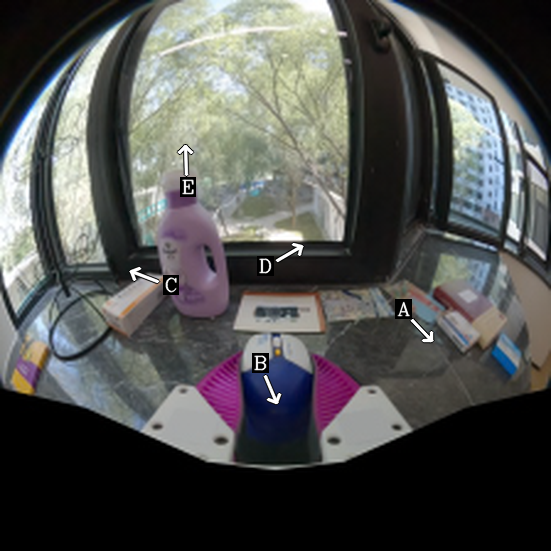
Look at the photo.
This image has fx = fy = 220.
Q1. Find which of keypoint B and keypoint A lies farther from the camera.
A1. keypoint A

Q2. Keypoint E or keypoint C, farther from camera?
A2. keypoint C

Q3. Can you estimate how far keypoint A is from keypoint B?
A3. 35.8 cm

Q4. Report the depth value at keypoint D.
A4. 46.5 cm

